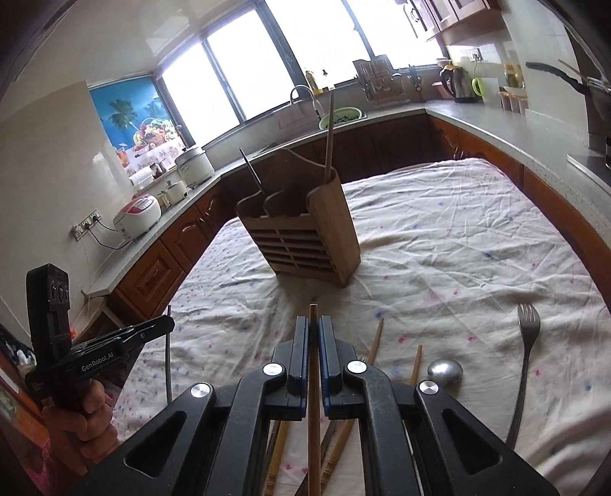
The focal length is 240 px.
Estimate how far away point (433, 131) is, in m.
1.005
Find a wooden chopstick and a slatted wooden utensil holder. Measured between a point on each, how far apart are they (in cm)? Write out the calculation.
Wooden chopstick: at (329, 152), depth ≈ 26.0 cm
Slatted wooden utensil holder: at (300, 224), depth ≈ 27.8 cm
Offset across the image ≈ 9.4 cm
Depth offset = 27.8 - 26.0 = 1.8 cm
Straight-line distance = sqrt(offset across the image^2 + depth offset^2) = sqrt(9.4^2 + 1.8^2) = 9.6 cm
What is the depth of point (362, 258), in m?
0.352
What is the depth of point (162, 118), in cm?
173.4
